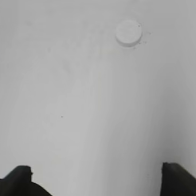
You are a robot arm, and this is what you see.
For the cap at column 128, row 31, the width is 0.040 m.
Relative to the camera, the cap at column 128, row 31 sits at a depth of 0.421 m.
